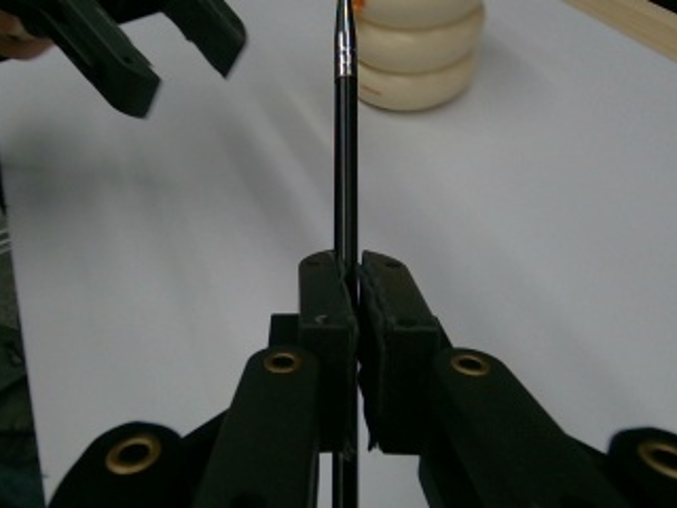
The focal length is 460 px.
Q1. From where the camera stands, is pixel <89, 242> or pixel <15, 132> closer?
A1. The closer one is pixel <89, 242>.

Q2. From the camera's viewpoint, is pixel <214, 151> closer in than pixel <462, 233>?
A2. no

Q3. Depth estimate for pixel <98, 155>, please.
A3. Approximately 34.7 cm.

